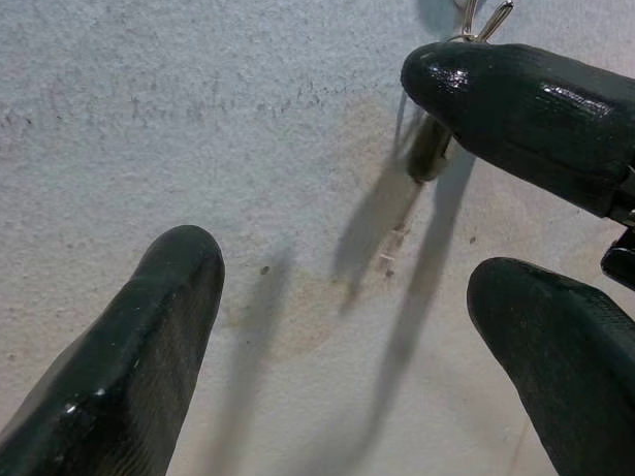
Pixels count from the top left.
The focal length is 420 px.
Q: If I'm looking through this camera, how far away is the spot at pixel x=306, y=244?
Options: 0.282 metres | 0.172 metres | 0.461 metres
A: 0.172 metres
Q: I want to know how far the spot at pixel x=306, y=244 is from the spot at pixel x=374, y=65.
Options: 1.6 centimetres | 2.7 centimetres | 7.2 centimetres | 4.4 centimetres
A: 7.2 centimetres
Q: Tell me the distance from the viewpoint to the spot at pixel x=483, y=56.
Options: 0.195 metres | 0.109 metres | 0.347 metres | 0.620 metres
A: 0.109 metres
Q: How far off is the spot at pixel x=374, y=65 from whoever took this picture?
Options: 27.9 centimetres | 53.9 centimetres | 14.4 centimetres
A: 14.4 centimetres
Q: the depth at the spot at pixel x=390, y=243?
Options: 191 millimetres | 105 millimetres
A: 191 millimetres
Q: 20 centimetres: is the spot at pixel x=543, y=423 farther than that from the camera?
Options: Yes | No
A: No
